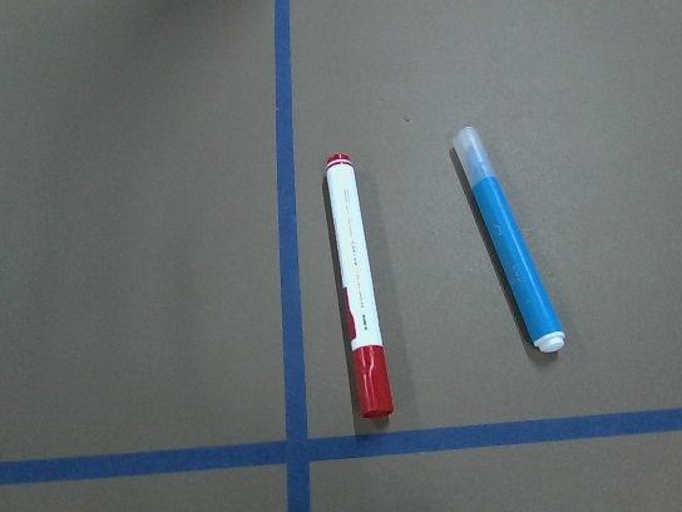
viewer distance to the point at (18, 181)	335 millimetres
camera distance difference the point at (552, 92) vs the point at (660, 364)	78 millimetres
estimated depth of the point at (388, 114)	348 millimetres
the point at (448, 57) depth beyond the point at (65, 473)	105 millimetres
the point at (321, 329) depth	288 millimetres
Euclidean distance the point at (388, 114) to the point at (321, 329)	141 millimetres
